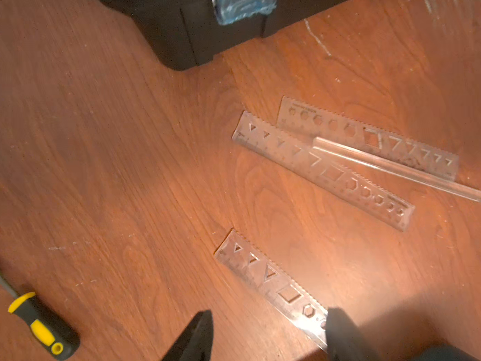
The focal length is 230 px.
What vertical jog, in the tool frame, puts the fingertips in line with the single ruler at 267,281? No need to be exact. down: 10 cm
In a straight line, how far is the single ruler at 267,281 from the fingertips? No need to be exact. 15 cm
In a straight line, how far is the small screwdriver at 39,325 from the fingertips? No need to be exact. 23 cm
